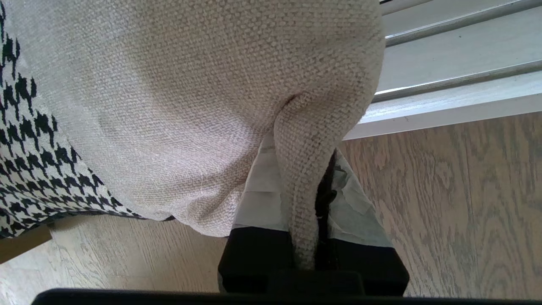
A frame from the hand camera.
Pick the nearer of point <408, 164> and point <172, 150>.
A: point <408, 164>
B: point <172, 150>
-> B
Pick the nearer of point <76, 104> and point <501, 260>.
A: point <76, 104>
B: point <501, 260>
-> A
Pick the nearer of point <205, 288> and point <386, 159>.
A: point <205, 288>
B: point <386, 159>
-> B
